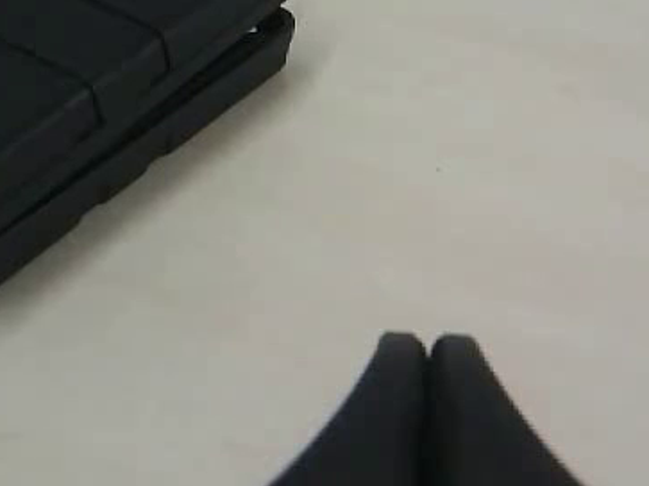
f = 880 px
How far into the scene is point [54, 276], counting from the camera? Give it in inches. A rough figure will do.

13 inches

between point [117, 208] and point [279, 404] which is further from camera

point [117, 208]

Give the depth of point [270, 438] relative to the camera. Give it in inches. A rough figure will do.

11 inches

So how far away from us is point [245, 320] in this picture? Give it in inches. A rough figure will do.

13 inches

